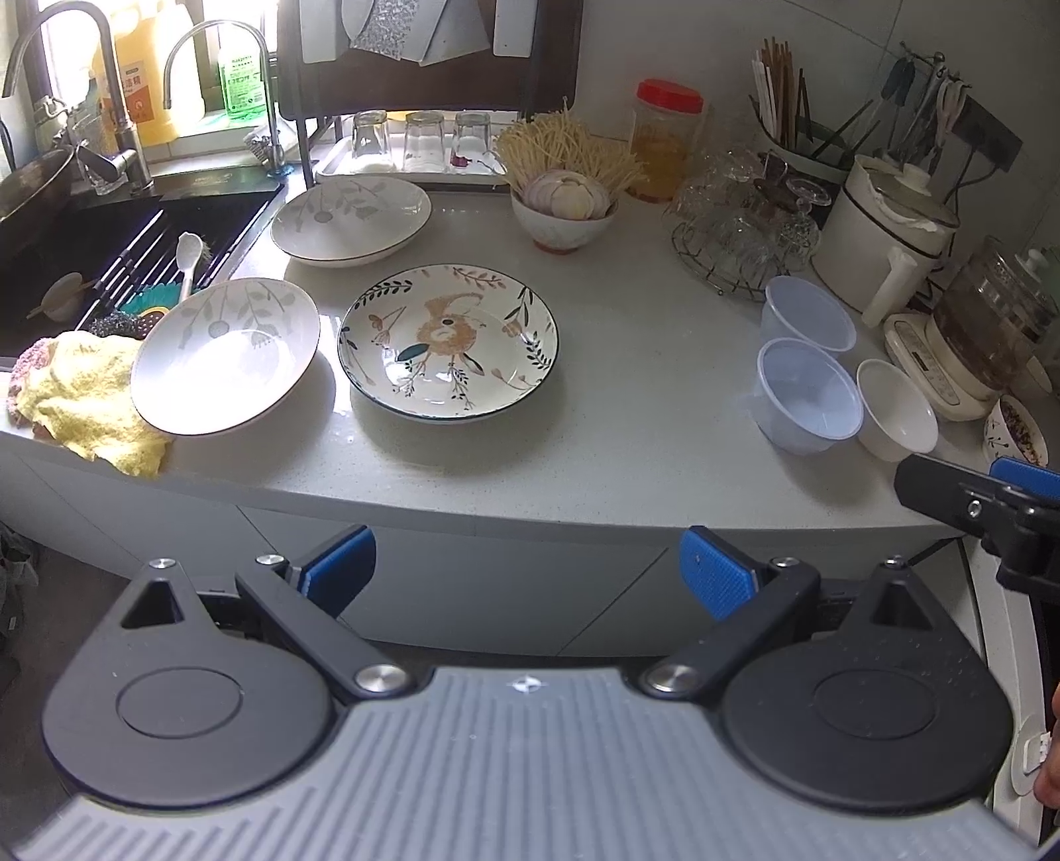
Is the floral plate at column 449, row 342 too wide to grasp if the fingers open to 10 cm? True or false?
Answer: True.
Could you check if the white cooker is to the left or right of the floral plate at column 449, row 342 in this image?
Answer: right
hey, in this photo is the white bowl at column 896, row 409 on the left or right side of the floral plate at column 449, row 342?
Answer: right
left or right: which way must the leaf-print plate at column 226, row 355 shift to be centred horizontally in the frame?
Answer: right
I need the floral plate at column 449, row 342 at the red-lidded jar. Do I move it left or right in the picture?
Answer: right
